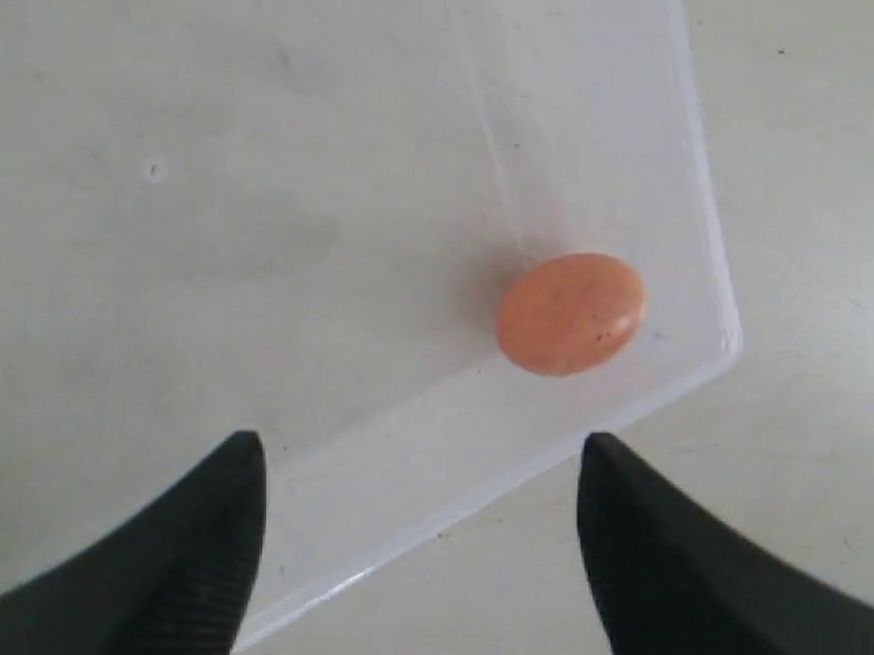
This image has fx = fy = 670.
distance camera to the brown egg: 9.2in
